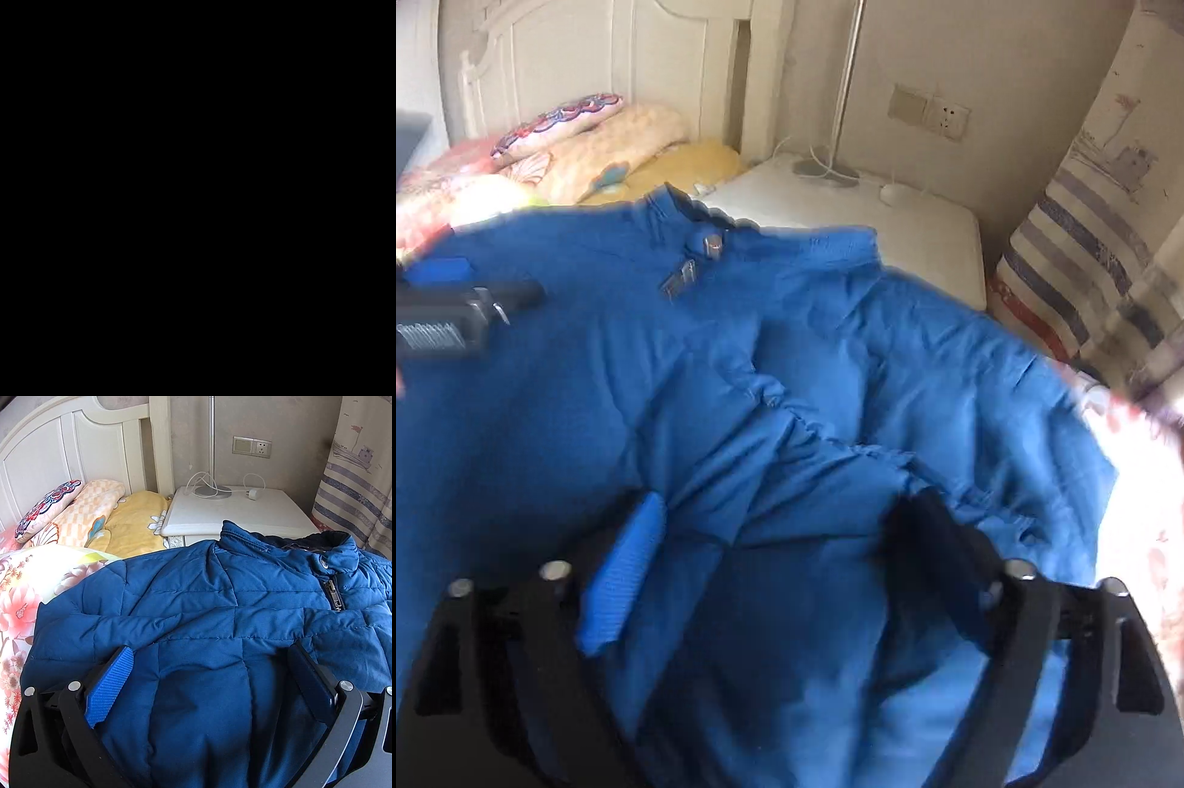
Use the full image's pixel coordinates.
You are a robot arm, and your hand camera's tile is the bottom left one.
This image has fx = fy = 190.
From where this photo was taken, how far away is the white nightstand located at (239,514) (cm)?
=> 55.2cm.
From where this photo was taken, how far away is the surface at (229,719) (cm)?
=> 8.3cm.
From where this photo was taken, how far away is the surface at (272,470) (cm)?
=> 65.9cm.
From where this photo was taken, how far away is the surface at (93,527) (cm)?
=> 52.2cm.
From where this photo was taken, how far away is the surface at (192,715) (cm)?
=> 8.4cm.
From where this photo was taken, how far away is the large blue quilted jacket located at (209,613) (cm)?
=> 12.9cm.
